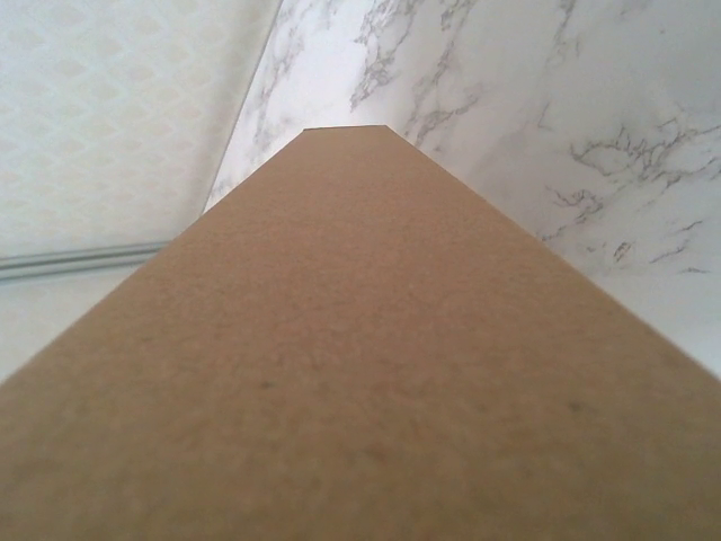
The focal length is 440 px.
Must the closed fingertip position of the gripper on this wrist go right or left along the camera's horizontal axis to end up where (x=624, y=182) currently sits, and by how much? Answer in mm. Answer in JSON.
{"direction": "right", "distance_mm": 137}

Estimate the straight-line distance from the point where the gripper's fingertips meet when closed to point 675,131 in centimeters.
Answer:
21.4

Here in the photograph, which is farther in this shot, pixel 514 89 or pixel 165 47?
pixel 165 47

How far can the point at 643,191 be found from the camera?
0.729ft

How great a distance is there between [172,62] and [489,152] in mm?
414

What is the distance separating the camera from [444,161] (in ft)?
1.064

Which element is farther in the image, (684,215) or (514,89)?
(514,89)

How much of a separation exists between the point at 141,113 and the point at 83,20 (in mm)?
140

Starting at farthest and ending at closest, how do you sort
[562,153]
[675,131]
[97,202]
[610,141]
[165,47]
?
[97,202] → [165,47] → [562,153] → [610,141] → [675,131]

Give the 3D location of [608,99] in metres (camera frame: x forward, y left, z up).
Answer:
(0.228, -0.129, 0.091)

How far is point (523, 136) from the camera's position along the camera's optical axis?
0.270 m

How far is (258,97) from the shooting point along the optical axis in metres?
0.545

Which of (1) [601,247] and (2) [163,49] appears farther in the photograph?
(2) [163,49]

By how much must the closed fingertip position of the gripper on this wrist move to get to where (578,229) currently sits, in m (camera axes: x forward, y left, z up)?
(0.159, -0.124, 0.062)

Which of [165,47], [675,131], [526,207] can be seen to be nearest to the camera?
[675,131]

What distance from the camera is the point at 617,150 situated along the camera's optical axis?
22.9cm

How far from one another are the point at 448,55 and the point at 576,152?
118mm

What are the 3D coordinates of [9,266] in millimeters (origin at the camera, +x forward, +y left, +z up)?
(740, 591, 13)

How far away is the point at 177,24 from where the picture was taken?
0.475m

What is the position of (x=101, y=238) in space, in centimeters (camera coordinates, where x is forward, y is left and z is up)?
(79.3, 46.5, 6.5)

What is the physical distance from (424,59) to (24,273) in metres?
0.771

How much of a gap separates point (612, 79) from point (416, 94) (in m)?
0.144

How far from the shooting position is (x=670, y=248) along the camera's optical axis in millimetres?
216

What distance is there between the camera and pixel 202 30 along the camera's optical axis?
49.6cm

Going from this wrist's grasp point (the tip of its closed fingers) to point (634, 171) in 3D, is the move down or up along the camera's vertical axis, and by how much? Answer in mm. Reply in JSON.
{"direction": "up", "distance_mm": 88}

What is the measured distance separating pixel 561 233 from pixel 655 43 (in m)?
0.103

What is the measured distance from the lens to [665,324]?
22.4 cm
